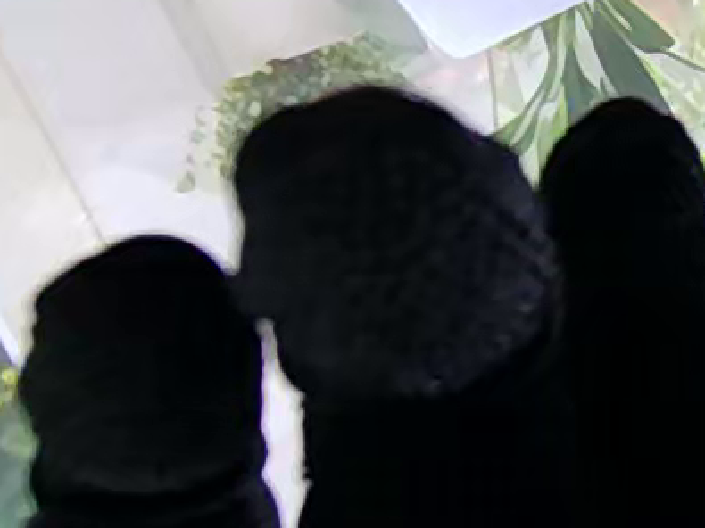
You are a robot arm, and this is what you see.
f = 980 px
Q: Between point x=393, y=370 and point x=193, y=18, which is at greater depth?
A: point x=193, y=18
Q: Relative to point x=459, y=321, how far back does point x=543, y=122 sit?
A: 45.3 centimetres
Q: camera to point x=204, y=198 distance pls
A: 44.1 centimetres
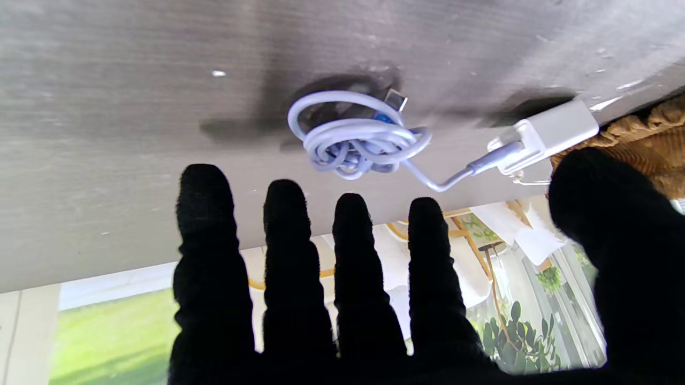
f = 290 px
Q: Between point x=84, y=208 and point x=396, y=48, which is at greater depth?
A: point x=84, y=208
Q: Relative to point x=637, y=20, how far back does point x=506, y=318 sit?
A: 52.4 centimetres
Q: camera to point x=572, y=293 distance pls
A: 76.6 centimetres
